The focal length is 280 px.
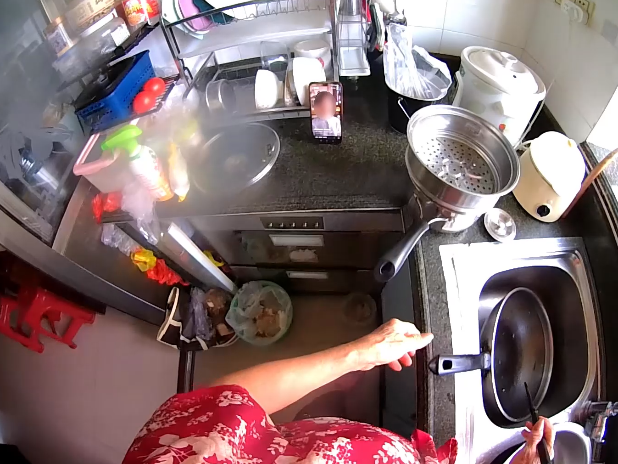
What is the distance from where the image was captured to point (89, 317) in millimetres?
1293

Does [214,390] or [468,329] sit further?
[468,329]

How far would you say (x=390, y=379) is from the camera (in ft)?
3.334

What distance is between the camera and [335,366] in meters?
0.325

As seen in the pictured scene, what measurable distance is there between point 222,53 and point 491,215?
0.930m

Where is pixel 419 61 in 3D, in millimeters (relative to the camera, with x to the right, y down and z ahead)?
(274, -430, 575)

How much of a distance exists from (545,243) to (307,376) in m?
0.617

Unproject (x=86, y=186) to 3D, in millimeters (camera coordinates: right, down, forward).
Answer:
(-671, -139, 645)

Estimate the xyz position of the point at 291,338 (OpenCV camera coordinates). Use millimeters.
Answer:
(-95, 545, 1376)

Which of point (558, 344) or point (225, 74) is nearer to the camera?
point (558, 344)

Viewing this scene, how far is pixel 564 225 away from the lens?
1.631ft

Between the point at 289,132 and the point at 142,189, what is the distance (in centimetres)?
41.8

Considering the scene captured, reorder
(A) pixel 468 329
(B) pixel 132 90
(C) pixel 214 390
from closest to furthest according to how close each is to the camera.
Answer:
1. (C) pixel 214 390
2. (A) pixel 468 329
3. (B) pixel 132 90

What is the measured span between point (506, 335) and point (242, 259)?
36.58 inches

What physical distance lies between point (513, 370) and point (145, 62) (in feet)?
4.320

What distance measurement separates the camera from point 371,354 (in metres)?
0.329

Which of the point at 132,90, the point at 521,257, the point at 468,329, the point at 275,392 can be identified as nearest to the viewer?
the point at 275,392

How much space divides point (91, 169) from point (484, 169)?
2.983 feet

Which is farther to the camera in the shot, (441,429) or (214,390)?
(441,429)

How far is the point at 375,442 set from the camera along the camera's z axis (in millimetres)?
188

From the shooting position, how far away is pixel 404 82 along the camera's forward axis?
597 millimetres

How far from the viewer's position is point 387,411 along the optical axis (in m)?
0.950

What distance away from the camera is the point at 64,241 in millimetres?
560
